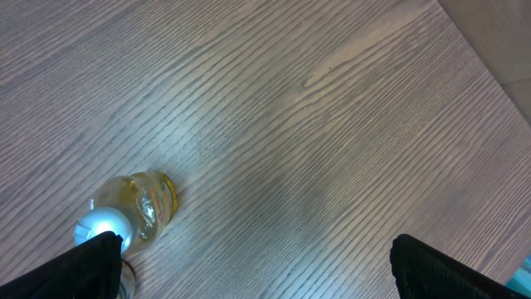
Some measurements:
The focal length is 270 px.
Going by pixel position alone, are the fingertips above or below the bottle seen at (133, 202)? Below
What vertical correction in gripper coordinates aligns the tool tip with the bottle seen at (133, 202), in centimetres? 4.1 cm down
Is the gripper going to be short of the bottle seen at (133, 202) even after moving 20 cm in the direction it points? No
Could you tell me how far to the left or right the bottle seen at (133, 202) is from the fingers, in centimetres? 9.1 cm left
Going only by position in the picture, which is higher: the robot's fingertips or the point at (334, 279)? The robot's fingertips
